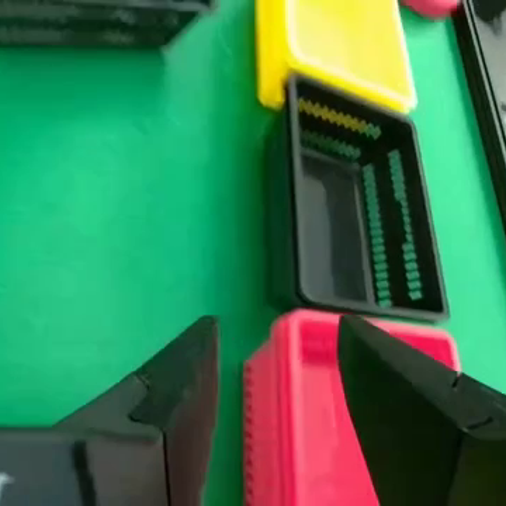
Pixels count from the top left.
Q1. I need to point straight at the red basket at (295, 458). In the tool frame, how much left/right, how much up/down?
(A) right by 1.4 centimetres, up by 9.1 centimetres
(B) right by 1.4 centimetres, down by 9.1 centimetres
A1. B

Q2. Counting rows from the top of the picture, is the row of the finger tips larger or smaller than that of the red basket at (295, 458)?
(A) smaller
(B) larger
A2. A

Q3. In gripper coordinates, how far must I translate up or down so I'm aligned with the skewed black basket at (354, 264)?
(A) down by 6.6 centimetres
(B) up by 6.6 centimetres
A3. A

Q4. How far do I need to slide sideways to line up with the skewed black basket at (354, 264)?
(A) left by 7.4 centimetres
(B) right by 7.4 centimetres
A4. B

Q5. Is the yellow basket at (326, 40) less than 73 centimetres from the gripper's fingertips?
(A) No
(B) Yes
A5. B

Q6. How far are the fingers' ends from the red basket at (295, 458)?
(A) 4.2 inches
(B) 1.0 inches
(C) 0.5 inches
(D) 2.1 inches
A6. A

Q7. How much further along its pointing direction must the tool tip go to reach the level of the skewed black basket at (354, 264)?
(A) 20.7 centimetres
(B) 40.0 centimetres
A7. A

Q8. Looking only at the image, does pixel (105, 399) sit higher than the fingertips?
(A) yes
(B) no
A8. B

